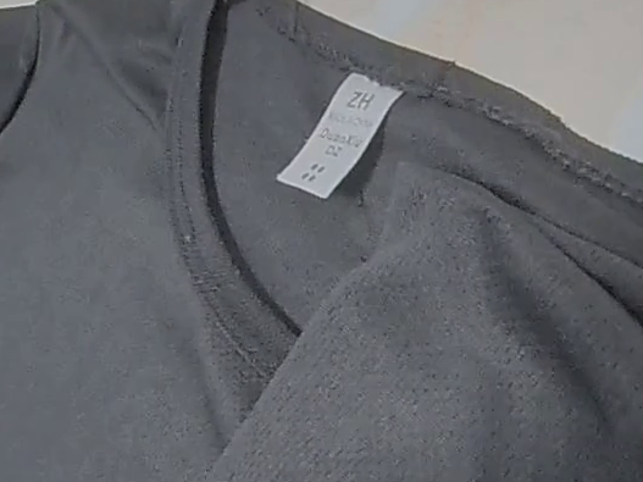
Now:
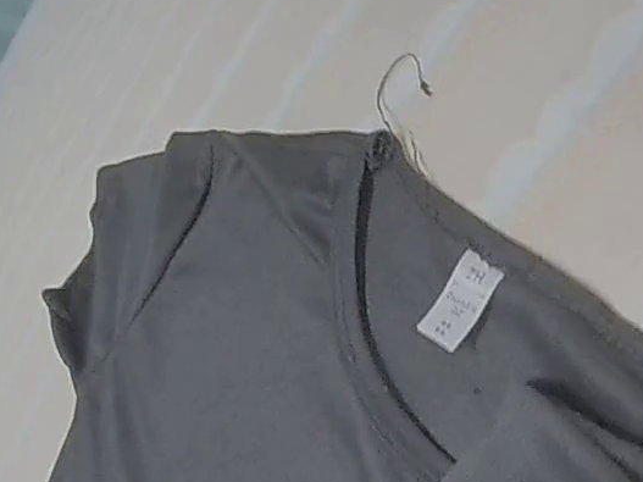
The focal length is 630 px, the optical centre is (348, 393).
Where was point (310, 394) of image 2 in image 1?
[137, 295]
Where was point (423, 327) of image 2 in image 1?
[286, 177]
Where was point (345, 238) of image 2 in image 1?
[187, 85]
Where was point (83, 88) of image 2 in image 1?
out of view
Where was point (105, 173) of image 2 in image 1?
out of view
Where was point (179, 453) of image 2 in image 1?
out of view
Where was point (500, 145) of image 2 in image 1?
out of view
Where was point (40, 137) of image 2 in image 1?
out of view
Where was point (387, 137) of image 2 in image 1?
out of view
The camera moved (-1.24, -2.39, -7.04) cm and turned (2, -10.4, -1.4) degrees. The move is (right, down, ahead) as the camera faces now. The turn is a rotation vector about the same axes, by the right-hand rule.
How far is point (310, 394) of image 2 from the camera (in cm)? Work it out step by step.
Same point in image 1: (137, 295)
Lens distortion: too large to triangulate
Depth by eye ≈ 25.8 cm
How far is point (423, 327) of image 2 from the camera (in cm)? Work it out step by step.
Same point in image 1: (286, 177)
Lens distortion: small
With the camera's turn undone = (286, 177) rotated by (-2, 10.4, 1.4) degrees = (406, 201)
Disparity in y = 201 - 327 = -126 px
Pixels from centre = 201 - 393 = -192 px
Depth = (focal length * move down - pixels from centre * move ahead) / disparity = (630 * (-2.39) - (-192) * (-7.04)) / (-126) = (-1505.7 - 1351.68) / (-126) = -2857.38 / (-126) = 22.7 cm
